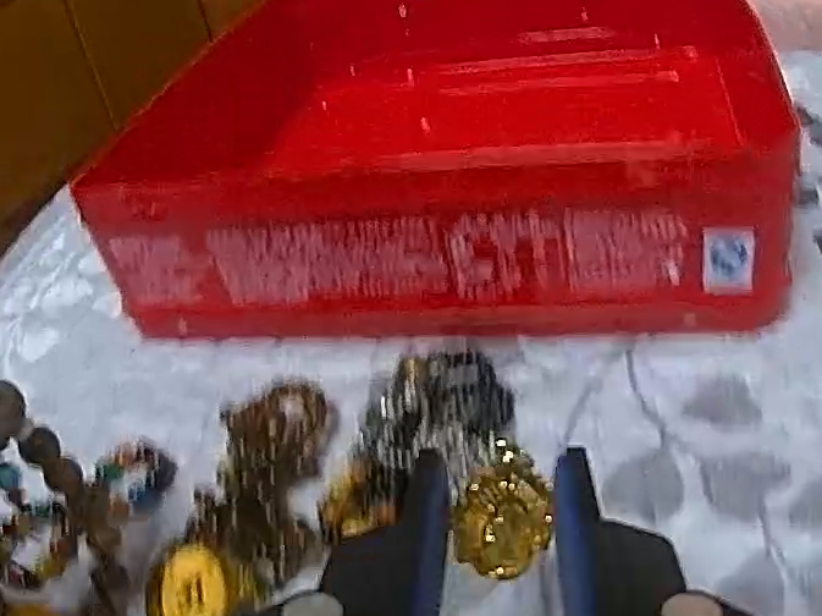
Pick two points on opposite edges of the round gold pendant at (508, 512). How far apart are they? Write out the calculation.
True size: about 2.0 cm
Edge pixels: (466, 565), (538, 475)
Apparent size = sqrt((538 - 466)^2 + (565 - 475)^2) = 115 px
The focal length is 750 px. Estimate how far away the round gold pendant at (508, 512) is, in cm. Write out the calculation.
Depth = focal length * true size / apparent size = 750 * 2.0 / 115 = 13.0 cm
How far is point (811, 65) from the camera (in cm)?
37.0
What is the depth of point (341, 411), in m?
0.233
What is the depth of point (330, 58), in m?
0.424
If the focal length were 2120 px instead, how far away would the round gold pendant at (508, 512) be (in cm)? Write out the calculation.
Depth = focal length * true size / apparent size = 2120 * 2.0 / 115 = 36.9 cm
